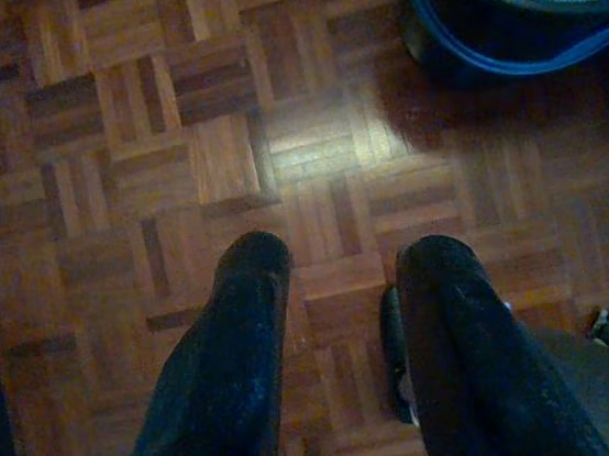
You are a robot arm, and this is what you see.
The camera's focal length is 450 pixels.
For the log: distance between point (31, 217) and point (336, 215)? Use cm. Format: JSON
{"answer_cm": 48.3}

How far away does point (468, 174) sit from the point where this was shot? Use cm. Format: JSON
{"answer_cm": 62.2}

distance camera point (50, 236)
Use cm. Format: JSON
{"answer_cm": 70.2}

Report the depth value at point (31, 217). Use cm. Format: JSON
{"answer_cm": 70.6}

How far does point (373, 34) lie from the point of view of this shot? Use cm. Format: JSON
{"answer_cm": 63.6}

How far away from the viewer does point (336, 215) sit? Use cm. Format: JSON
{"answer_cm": 64.5}

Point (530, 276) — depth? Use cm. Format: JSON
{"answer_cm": 61.6}

